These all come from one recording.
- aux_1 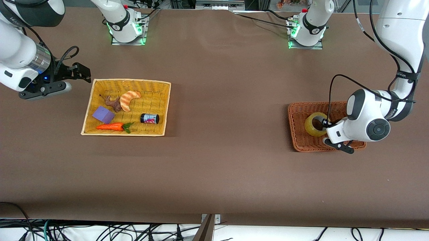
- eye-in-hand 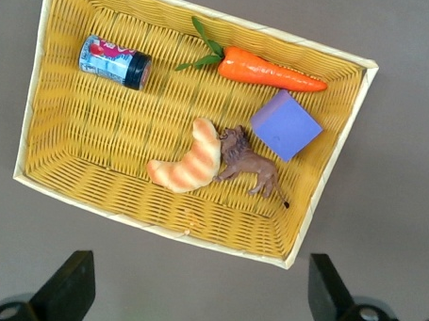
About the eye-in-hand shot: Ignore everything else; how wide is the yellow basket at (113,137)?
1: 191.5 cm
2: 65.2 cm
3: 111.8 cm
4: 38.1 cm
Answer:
4
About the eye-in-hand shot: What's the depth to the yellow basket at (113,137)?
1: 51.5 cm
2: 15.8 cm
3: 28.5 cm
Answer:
1
